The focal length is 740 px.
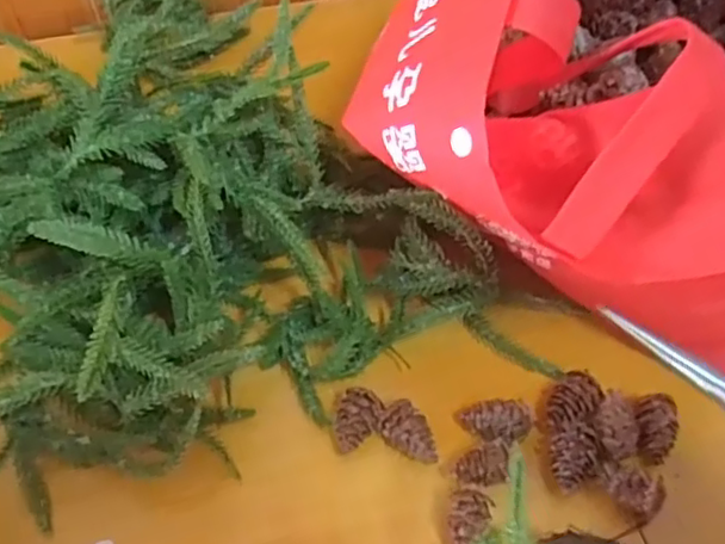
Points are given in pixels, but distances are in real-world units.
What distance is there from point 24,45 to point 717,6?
405mm

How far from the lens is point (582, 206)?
0.991 ft

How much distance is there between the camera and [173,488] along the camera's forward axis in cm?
37.7

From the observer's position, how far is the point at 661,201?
32.5 centimetres

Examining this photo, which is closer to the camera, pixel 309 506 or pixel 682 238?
pixel 682 238

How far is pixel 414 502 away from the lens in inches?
14.80

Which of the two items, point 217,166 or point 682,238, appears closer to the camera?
point 682,238

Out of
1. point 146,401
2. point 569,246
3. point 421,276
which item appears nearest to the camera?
point 569,246

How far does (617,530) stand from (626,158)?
0.188 metres

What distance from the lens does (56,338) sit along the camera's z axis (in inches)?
14.81

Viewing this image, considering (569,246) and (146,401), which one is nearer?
(569,246)

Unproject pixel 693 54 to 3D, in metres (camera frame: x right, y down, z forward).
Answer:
(0.122, -0.080, 0.274)

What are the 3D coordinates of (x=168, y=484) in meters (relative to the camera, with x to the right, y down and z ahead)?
(-0.100, 0.109, 0.378)

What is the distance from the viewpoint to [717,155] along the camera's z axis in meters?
0.308

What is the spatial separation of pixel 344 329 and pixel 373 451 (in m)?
0.066

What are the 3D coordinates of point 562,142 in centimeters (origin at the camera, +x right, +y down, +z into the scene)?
(8.7, -5.6, 32.2)

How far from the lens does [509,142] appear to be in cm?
33.3

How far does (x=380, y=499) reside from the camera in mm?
378

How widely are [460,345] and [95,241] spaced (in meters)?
0.208

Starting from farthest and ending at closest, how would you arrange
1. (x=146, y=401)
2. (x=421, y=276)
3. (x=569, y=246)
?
(x=421, y=276) > (x=146, y=401) > (x=569, y=246)

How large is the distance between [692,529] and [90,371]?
36.3 centimetres

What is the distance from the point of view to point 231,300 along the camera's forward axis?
0.439 metres

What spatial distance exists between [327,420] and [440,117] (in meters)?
0.176
